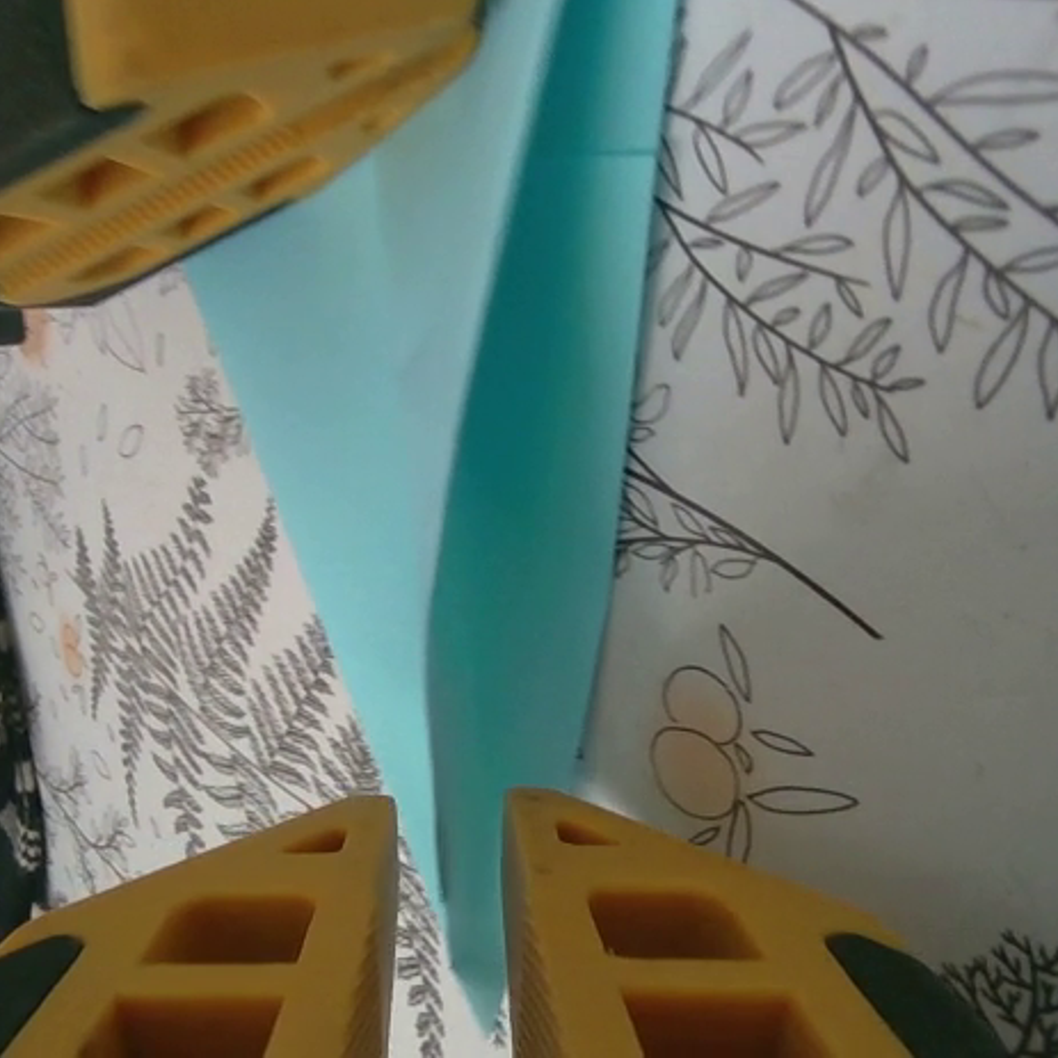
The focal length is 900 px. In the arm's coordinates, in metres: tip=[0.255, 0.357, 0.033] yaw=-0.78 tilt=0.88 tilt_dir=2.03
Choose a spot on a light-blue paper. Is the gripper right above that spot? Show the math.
Light-blue paper: at (426, 327)
Where the gripper would land: (553, 784)
Error right in the image ≈ -0.020 m
Error up in the image ≈ 0.051 m
Image right, in the arm's axes = (cos(yaw), sin(yaw)) = (cos(-0.78), sin(-0.78)) = (0.711, -0.703)
Image up, in the arm's axes = (-sin(yaw), cos(yaw)) = (0.703, 0.711)
Move = error right * image right + error up * image up = -0.020 * (0.711, -0.703) + 0.051 * (0.703, 0.711) = (0.022, 0.050) m
Target = tip + move = (0.255, 0.357) + (0.022, 0.050) = (0.277, 0.407) m
Length of the move = sqrt(0.022^2 + 0.050^2) = 0.055 m
Lined up (within 0.02 m)? 0.055 >= 0.02, so no
